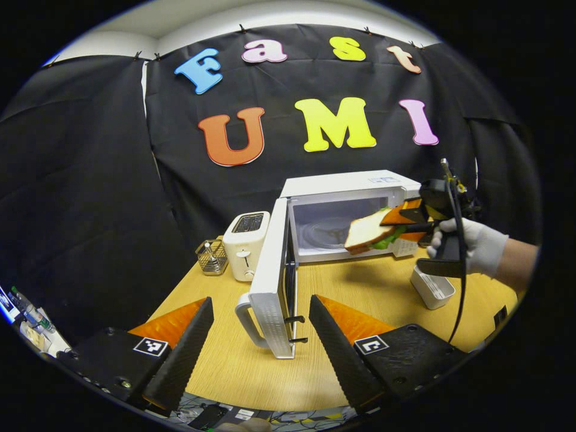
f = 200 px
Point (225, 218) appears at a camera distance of 0.827 metres.
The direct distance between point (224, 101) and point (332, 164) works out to 0.573 metres.
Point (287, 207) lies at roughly 0.397 metres from the camera.
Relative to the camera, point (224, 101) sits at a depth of 0.661 metres.
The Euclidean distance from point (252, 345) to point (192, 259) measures 0.723 metres.
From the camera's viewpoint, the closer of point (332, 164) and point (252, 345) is point (252, 345).
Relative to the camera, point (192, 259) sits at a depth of 0.872 metres.
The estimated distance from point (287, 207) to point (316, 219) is 0.267 metres.
